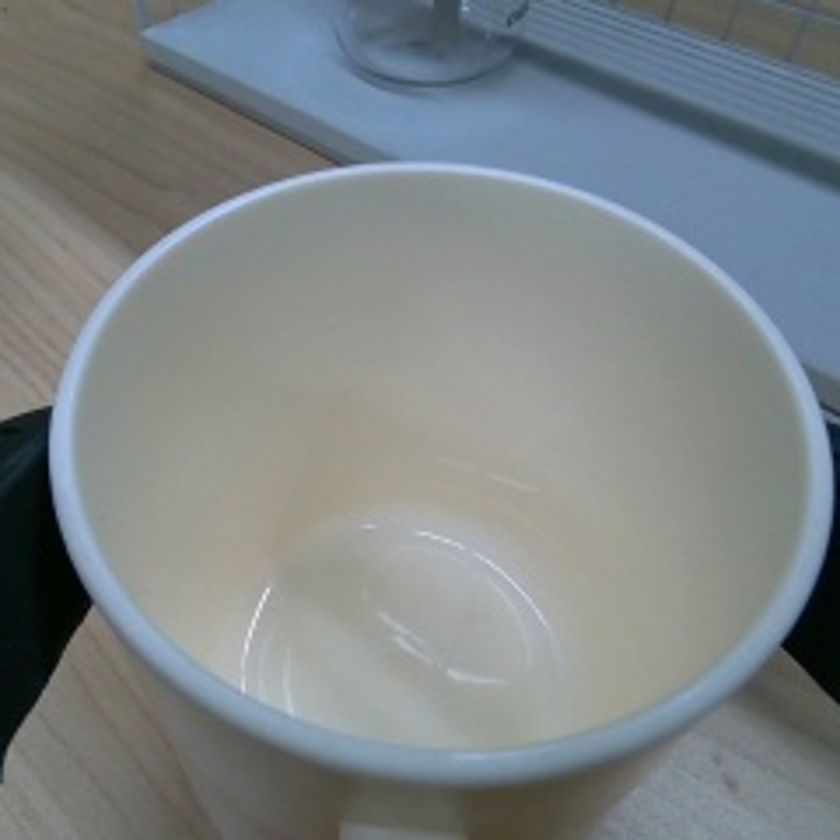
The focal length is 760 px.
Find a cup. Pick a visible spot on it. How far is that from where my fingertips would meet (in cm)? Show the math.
Where the fingertips would meet: at (415, 464), depth ≈ 11.2 cm
Cup: at (439, 435), depth ≈ 14.0 cm
Forward = object depth - fingertip depth = 14.0 - 11.2 = 2.8 cm
Right of the fingertips ≈ 0.7 cm
Down from the fingertips ≈ -0.4 cm
Total distance = √(forward² + right² + down²) = √(2.8² + 0.7² + (-0.4)²) = 2.9 cm
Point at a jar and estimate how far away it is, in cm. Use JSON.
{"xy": [421, 40], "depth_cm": 25.6}
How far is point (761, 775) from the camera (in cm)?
14.6
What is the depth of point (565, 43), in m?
0.296
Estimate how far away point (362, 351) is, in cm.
12.5
